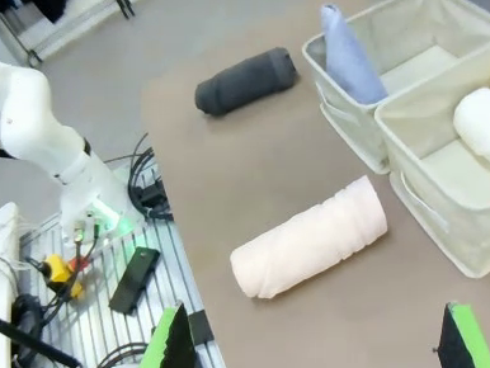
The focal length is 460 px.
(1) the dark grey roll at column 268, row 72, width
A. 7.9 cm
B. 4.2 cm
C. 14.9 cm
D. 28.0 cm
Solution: A
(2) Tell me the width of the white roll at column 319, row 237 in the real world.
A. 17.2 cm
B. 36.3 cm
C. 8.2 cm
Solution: C
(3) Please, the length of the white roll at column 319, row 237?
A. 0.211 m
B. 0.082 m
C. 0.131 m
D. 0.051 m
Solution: A
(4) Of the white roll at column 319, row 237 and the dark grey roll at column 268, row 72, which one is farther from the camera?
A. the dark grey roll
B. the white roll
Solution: A
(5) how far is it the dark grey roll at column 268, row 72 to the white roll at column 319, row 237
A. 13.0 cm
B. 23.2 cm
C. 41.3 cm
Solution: C
